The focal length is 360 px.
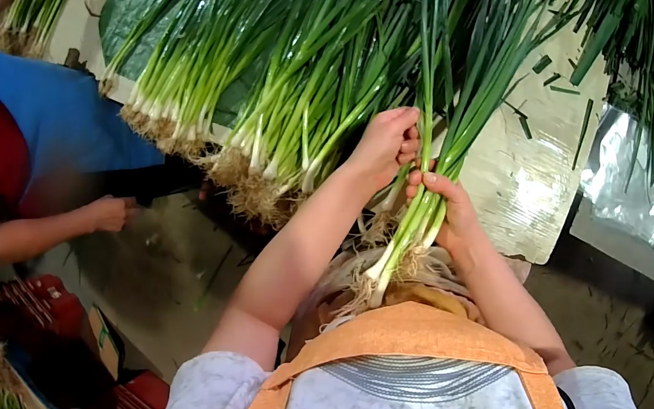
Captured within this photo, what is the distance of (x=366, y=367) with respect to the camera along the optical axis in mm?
247

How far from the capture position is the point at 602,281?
1.237 metres

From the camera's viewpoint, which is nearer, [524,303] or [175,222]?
[524,303]

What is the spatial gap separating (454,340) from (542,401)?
0.088 m

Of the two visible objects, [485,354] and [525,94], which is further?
[525,94]

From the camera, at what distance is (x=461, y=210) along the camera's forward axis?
1.315 ft

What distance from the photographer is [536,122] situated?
535 mm

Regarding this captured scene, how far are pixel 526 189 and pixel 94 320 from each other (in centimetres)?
225.2

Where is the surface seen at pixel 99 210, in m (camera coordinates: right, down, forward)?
(-0.487, 0.012, 0.653)

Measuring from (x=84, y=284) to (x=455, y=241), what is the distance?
2.142 meters

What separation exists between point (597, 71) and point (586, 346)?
1.347 meters

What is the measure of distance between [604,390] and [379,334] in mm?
233

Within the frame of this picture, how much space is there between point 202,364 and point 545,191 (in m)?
0.575

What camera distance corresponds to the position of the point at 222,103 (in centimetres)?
63.2

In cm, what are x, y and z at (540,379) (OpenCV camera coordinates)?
(16.0, 13.4, 21.2)

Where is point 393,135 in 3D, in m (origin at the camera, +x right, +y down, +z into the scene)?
(0.075, -0.079, 0.394)

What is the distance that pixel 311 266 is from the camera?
15.40 inches

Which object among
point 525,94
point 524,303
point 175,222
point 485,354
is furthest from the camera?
point 175,222

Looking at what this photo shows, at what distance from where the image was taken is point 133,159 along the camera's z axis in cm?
84.0

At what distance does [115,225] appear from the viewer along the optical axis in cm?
65.0

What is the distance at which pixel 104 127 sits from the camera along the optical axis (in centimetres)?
72.8

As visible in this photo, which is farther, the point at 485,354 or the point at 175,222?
the point at 175,222

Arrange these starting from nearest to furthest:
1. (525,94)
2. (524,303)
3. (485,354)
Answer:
(485,354), (524,303), (525,94)
